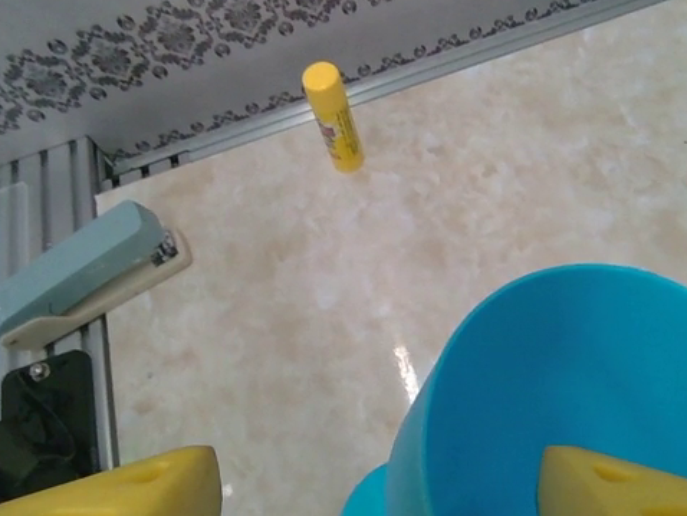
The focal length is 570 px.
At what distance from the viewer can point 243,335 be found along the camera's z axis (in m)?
0.435

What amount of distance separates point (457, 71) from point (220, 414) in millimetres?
364

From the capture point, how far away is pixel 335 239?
0.455 meters

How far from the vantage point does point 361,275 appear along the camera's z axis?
17.22 inches

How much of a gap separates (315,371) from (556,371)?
28.7 cm

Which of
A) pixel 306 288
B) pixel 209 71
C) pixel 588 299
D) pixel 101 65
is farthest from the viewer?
pixel 209 71

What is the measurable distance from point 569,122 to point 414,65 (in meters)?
0.184

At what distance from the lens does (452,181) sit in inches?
17.97

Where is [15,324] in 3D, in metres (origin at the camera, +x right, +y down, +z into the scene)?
(-0.244, 0.049, 0.432)

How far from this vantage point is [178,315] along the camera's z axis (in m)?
0.454

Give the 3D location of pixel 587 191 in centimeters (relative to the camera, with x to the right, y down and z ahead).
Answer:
(18.9, -5.1, 42.8)

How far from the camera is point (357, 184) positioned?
47.3cm

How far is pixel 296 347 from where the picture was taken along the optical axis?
42.3cm

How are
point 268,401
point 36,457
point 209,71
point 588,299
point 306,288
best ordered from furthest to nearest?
1. point 209,71
2. point 306,288
3. point 268,401
4. point 36,457
5. point 588,299

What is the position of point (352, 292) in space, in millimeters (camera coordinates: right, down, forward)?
(7, 26, 432)

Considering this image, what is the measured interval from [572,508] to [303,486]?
33.0 centimetres

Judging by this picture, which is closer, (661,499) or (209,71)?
(661,499)

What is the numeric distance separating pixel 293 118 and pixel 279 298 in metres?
0.194

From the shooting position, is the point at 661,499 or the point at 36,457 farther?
the point at 36,457

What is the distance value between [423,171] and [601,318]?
349mm

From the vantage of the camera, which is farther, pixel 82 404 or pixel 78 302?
pixel 78 302

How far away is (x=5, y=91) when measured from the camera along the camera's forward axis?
1.613 feet

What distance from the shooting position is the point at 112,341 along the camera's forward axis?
456mm
